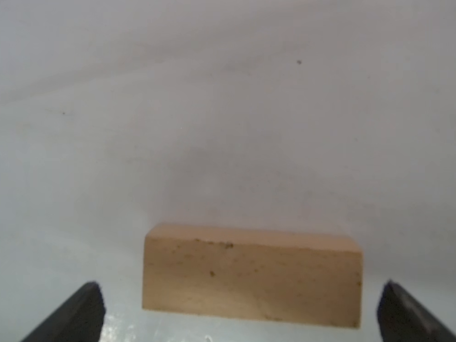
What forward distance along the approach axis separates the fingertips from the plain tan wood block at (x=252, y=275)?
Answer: About 0.7 centimetres.
